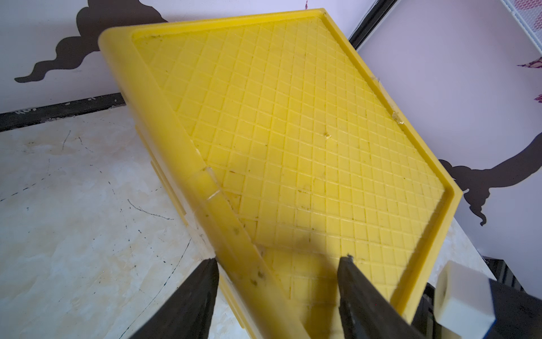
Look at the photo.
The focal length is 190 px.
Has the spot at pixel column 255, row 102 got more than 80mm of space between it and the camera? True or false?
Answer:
True
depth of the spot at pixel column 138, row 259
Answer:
237mm or so.
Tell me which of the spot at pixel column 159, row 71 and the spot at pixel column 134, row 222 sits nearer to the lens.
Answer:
The closer one is the spot at pixel column 159, row 71.
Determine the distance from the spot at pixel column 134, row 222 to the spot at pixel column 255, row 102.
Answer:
Roughly 243mm.
